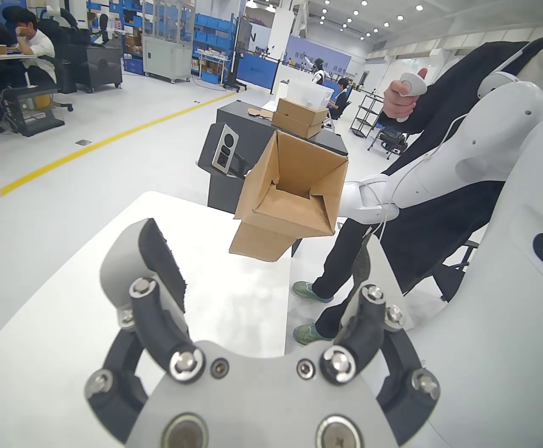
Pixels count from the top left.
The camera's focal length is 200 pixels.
> Find the distance between point (215,48) and the camera.
(A) 4.94 meters
(B) 2.58 meters
(A) 4.94 meters
> Find the distance between point (442,184) and the camera.
(A) 0.10 meters
(B) 0.05 meters
(C) 0.19 meters
(D) 0.36 meters
(D) 0.36 meters
> Find the distance between the black cabinet at pixel (257,135) and the camera.
(A) 0.52 meters
(B) 1.08 meters
(C) 2.23 meters
(D) 0.25 meters
(B) 1.08 meters
> Find the distance between point (146,379) and the camera.
(A) 1.14 meters
(B) 0.21 meters
(C) 0.65 meters
(D) 0.37 meters
(D) 0.37 meters
> Find the distance between point (387,43) and the camera.
(A) 11.04 meters
(B) 2.68 meters
(C) 1.32 meters
(D) 5.44 meters
(D) 5.44 meters
> Find the distance between point (306,261) and the camera.
(A) 1.66 meters
(B) 0.78 meters
(C) 0.37 meters
(A) 1.66 meters
> Which one's nearer, point (70,200) or point (379,282)?
(A) point (70,200)
(B) point (379,282)
(B) point (379,282)
